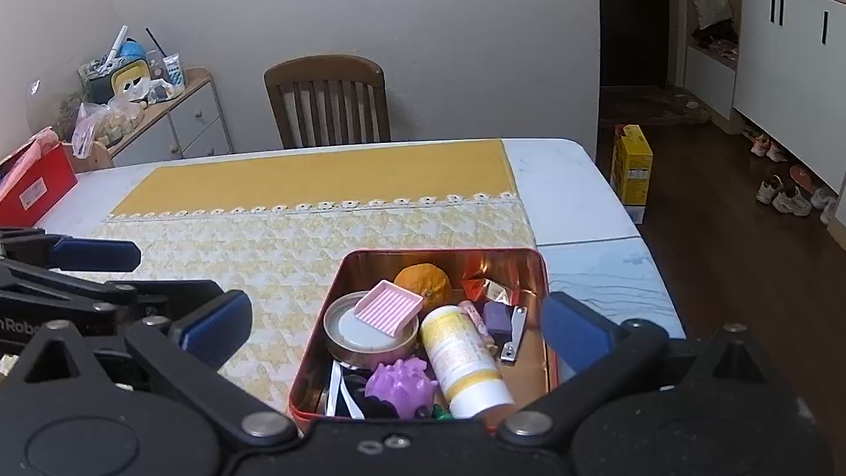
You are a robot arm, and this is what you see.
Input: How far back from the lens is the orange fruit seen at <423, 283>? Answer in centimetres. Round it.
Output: 37 cm
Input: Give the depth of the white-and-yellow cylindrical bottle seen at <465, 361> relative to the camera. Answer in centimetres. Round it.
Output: 30 cm
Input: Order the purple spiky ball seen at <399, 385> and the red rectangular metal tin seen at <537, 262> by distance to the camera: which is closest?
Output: The purple spiky ball
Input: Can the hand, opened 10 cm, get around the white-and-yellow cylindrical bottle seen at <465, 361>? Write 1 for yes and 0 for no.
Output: 1
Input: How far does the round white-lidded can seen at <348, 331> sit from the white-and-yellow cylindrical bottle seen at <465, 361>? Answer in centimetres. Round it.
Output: 10 cm
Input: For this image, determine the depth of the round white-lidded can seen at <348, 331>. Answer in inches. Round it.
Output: 14 in
